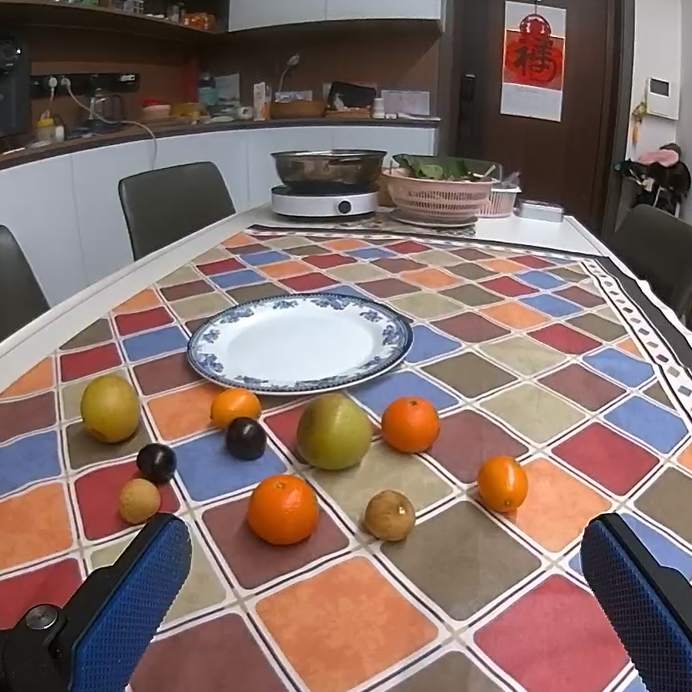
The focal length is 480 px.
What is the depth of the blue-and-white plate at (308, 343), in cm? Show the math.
Physical span ≈ 21.7 cm
Opposite edges: (188, 356), (411, 333)
Span in pixels = √((411 - 188)² + (356 - 333)²) = 224 px
Depth = focal length · physical span / span in pixels = 480 · 21.7 / 224 = 46.5 cm
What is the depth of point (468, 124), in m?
2.284
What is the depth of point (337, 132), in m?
1.987
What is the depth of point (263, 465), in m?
0.312
